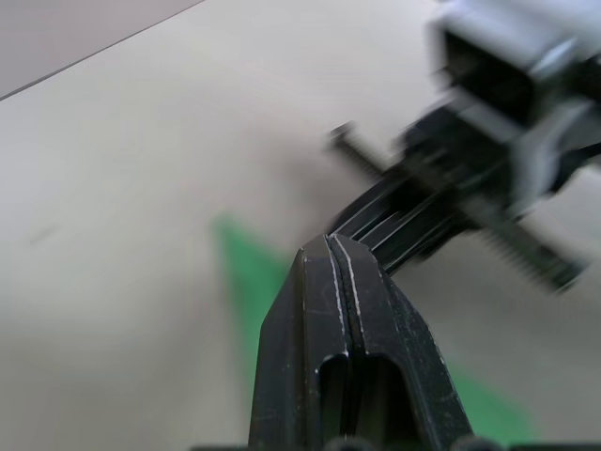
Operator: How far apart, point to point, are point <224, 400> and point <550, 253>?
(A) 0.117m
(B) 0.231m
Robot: (A)
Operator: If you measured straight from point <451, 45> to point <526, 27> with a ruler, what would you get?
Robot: 0.021m
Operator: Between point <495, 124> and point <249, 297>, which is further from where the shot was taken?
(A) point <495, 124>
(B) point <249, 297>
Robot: (B)
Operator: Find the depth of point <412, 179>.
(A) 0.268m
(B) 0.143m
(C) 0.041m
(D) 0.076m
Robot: (B)
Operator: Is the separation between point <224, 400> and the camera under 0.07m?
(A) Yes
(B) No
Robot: (B)
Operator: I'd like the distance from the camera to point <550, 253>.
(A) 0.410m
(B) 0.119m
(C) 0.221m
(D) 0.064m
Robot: (B)
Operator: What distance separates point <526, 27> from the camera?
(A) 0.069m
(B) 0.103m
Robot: (B)
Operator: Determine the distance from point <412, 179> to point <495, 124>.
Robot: 0.034m
